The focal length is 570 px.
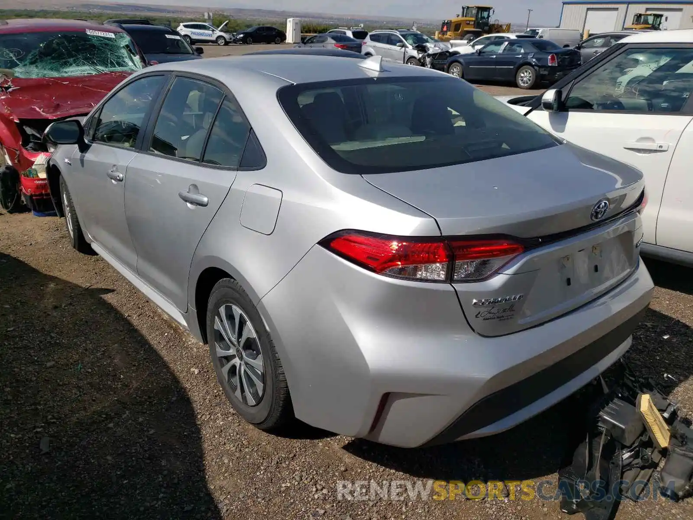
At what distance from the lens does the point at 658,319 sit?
3766 mm

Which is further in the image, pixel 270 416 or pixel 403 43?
pixel 403 43

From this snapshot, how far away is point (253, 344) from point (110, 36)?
21.3 feet

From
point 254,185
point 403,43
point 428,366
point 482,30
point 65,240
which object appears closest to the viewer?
point 428,366

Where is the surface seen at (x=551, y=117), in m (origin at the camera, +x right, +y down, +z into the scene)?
(1.63, -1.13, 4.55)

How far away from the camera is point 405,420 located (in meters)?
2.06

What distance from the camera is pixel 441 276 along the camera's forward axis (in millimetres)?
1921

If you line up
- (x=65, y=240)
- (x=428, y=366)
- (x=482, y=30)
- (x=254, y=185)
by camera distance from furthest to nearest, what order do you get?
1. (x=482, y=30)
2. (x=65, y=240)
3. (x=254, y=185)
4. (x=428, y=366)

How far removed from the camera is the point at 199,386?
3.10 meters

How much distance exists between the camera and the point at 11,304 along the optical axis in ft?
13.0

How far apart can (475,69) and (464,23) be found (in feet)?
73.0

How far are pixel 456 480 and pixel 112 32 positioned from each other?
7332 mm

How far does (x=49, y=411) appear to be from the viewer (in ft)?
9.41

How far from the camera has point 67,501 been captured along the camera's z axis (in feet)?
7.59

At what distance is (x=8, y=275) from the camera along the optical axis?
4.50m

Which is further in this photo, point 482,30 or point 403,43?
point 482,30

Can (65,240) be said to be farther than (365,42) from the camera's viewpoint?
No

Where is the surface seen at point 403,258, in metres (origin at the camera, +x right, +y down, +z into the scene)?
(0.19, -0.01, 1.91)

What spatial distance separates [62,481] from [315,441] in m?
1.09

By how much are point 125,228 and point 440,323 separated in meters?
2.33

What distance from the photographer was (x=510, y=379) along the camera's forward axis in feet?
6.52

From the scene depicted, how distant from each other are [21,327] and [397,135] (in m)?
2.72

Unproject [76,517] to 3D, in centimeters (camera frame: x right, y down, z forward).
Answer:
(-105, 100, 224)
